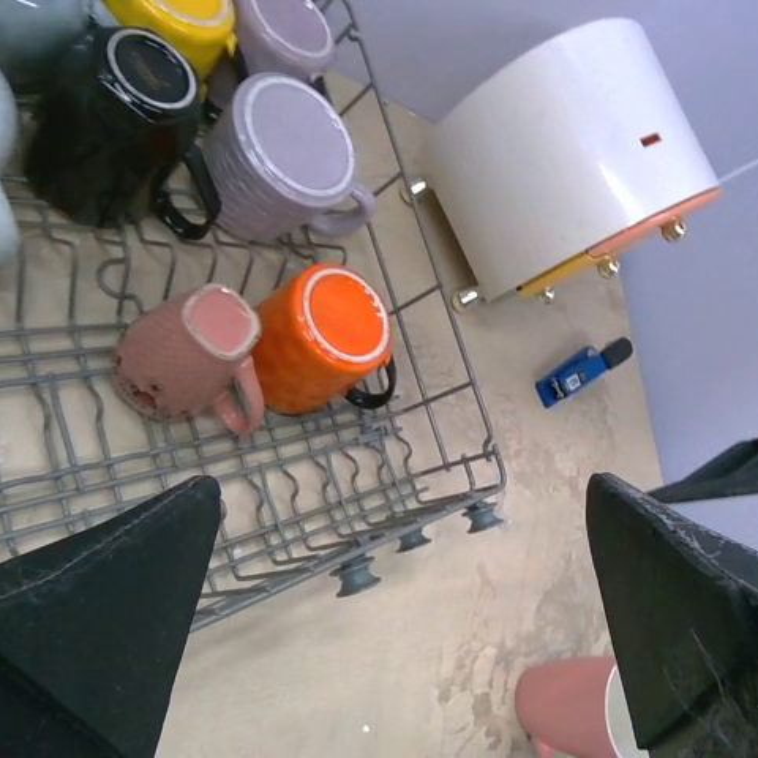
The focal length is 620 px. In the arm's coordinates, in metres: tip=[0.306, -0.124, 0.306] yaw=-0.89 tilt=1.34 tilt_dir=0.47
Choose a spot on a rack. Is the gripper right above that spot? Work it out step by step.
Rack: at (37, 454)
Spot straight below the gripper: (76, 589)
Offset right in the image ≈ -0.037 m
Offset up in the image ≈ 0.071 m
Image right, in the arm's axes = (cos(yaw), sin(yaw)) = (cos(-0.89), sin(-0.89)) = (0.629, -0.777)
Image up, in the arm's axes = (-sin(yaw), cos(yaw)) = (0.777, 0.629)
Move = offset right × image right + offset up × image up = -0.037 × (0.629, -0.777) + 0.071 × (0.777, 0.629) = (0.032, 0.073) m
Goal = tip + move = (0.306, -0.124) + (0.032, 0.073) = (0.338, -0.051) m
Length of the move = √(0.032² + 0.073²) = 0.080 m
Lined up (within 0.02 m)? 0.080 ≥ 0.02, so no
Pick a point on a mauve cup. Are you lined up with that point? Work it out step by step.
Mauve cup: at (278, 150)
Spot straight below the gripper: (76, 589)
Offset right in the image ≈ 0.038 m
Offset up in the image ≈ 0.279 m
Image right, in the arm's axes = (cos(yaw), sin(yaw)) = (cos(-0.89), sin(-0.89)) = (0.629, -0.777)
Image up, in the arm's axes = (-sin(yaw), cos(yaw)) = (0.777, 0.629)
Move = offset right × image right + offset up × image up = 0.038 × (0.629, -0.777) + 0.279 × (0.777, 0.629) = (0.241, 0.146) m
Goal = tip + move = (0.306, -0.124) + (0.241, 0.146) = (0.547, 0.022) m
Length of the move = √(0.241² + 0.146²) = 0.282 m
Lined up (within 0.02 m)? 0.282 ≥ 0.02, so no
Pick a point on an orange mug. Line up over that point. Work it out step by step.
Orange mug: at (324, 338)
Spot straight below the gripper: (76, 589)
Offset right in the image ≈ 0.087 m
Offset up in the image ≈ 0.152 m
Image right, in the arm's axes = (cos(yaw), sin(yaw)) = (cos(-0.89), sin(-0.89)) = (0.629, -0.777)
Image up, in the arm's axes = (-sin(yaw), cos(yaw)) = (0.777, 0.629)
Move = offset right × image right + offset up × image up = 0.087 × (0.629, -0.777) + 0.152 × (0.777, 0.629) = (0.173, 0.028) m
Goal = tip + move = (0.306, -0.124) + (0.173, 0.028) = (0.479, -0.096) m
Length of the move = √(0.173² + 0.028²) = 0.175 m
Lined up before the move (within 0.02 m)? 0.175 ≥ 0.02, so no
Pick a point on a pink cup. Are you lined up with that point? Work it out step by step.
Pink cup: at (180, 363)
Spot straight below the gripper: (76, 589)
Offset right in the image ≈ 0.009 m
Offset up in the image ≈ 0.115 m
Image right, in the arm's axes = (cos(yaw), sin(yaw)) = (cos(-0.89), sin(-0.89)) = (0.629, -0.777)
Image up, in the arm's axes = (-sin(yaw), cos(yaw)) = (0.777, 0.629)
Move = offset right × image right + offset up × image up = 0.009 × (0.629, -0.777) + 0.115 × (0.777, 0.629) = (0.095, 0.065) m
Goal = tip + move = (0.306, -0.124) + (0.095, 0.065) = (0.401, -0.059) m
Length of the move = √(0.095² + 0.065²) = 0.115 m
Lined up (within 0.02 m)? 0.115 ≥ 0.02, so no
